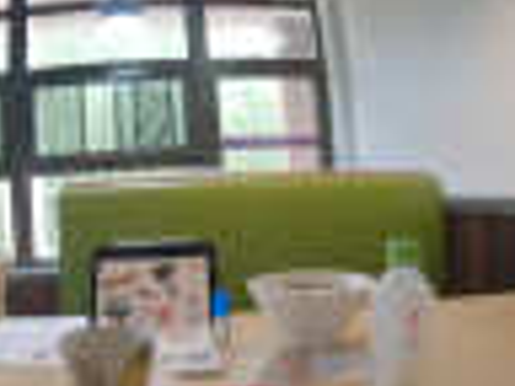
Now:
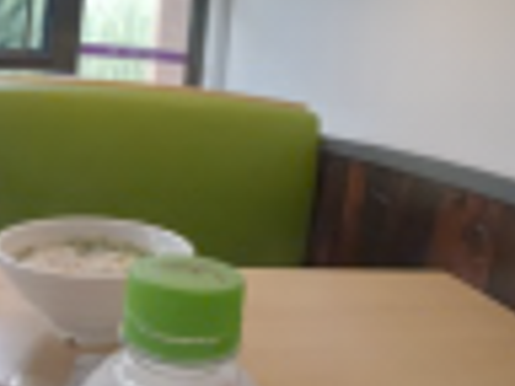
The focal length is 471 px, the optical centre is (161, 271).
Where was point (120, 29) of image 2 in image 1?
[248, 120]
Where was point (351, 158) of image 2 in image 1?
[470, 211]
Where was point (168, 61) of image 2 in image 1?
[301, 146]
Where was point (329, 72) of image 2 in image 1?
[444, 137]
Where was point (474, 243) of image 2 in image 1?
out of view
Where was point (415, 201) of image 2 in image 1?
out of view
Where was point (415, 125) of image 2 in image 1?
out of view
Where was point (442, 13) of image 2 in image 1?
out of view
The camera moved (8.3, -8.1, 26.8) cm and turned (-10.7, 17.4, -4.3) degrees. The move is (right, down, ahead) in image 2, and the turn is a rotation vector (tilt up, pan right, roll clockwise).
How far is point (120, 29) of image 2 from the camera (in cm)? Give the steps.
Same point in image 1: (248, 120)
Lens distortion: too large to triangulate
Depth by eye: about 283.3 cm
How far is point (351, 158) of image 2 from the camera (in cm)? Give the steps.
Same point in image 1: (470, 211)
Lens distortion: too large to triangulate
Depth by eye: about 117.5 cm
